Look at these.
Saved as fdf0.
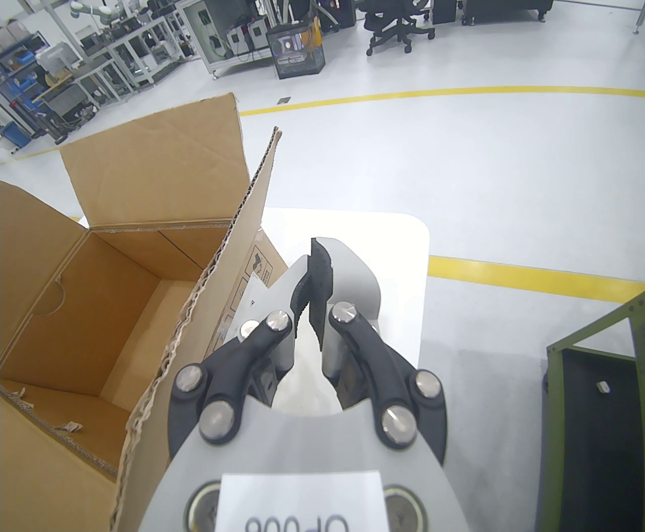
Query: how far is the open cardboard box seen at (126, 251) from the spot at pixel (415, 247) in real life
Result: 47.3 centimeters
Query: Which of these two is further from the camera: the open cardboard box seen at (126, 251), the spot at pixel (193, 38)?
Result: the spot at pixel (193, 38)
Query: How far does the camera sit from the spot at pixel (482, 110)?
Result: 142.5 centimeters
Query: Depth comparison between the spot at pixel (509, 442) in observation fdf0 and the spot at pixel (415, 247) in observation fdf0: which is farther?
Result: the spot at pixel (509, 442) in observation fdf0
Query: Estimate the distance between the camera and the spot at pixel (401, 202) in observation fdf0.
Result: 119.4 centimeters
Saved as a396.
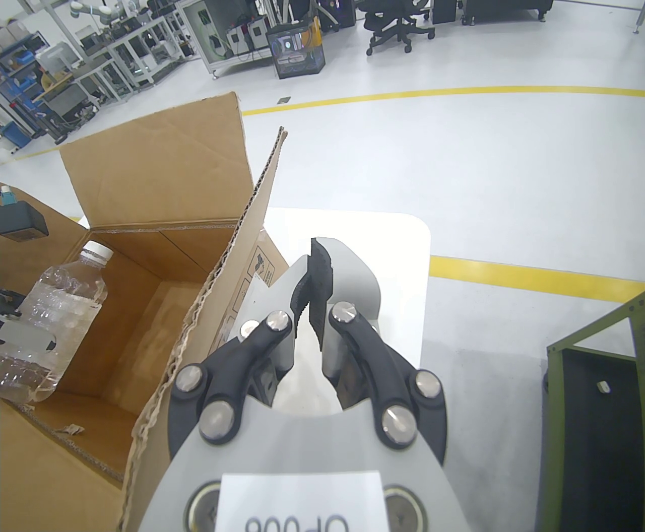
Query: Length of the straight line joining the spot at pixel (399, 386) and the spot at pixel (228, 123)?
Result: 25.0 centimeters
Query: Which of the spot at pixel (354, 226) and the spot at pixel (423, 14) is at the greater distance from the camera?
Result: the spot at pixel (423, 14)
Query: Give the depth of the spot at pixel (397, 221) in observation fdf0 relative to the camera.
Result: 40.4 centimeters
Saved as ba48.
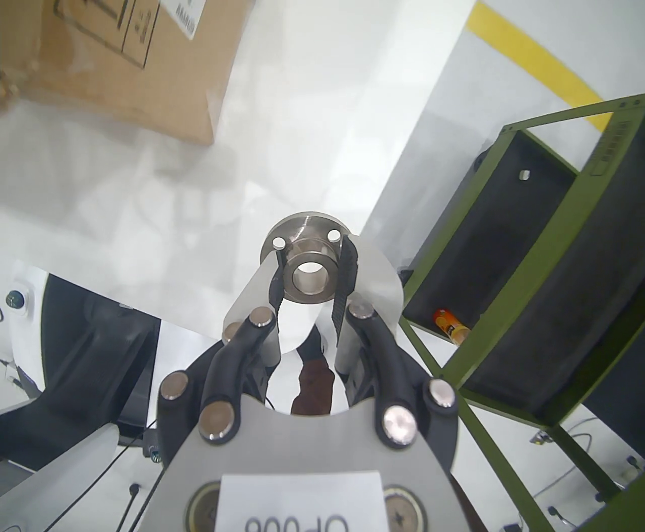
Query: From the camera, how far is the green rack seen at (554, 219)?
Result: 42.3 centimeters
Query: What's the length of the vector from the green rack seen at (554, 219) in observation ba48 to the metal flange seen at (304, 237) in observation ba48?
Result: 55.8 centimeters
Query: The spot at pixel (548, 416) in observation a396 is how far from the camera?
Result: 57.6 centimeters
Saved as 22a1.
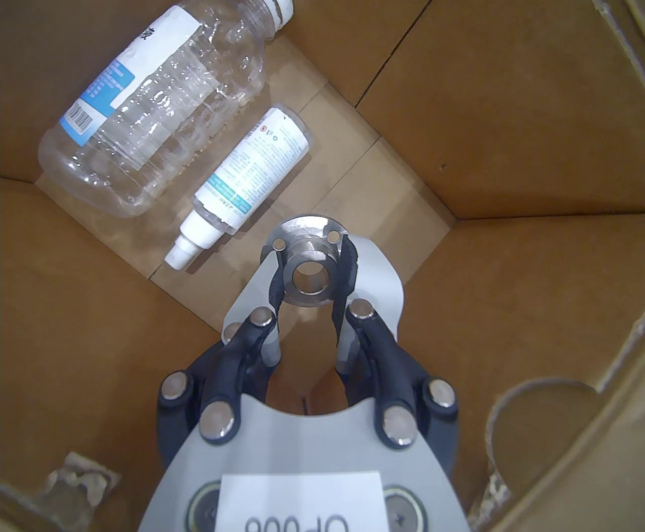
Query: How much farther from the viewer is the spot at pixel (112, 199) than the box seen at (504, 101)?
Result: 3.7 centimeters
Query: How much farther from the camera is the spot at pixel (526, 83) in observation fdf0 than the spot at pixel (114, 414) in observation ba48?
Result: 88.3 centimeters
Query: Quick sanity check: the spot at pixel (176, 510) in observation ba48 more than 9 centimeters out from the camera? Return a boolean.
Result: false
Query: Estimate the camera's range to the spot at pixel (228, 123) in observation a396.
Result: 22.5 centimeters
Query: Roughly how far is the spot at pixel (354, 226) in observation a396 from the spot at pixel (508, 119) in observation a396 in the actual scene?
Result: 163.0 centimeters
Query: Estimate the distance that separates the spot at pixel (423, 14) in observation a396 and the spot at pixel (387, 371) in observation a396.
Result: 405.4 centimeters
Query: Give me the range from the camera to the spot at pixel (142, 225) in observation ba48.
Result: 23.6 centimeters
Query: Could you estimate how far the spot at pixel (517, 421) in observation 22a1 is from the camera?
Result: 9.2 centimeters
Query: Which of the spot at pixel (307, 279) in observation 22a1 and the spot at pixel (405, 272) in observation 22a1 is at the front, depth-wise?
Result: the spot at pixel (307, 279) in observation 22a1
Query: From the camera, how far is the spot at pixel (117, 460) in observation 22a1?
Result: 8.3 centimeters
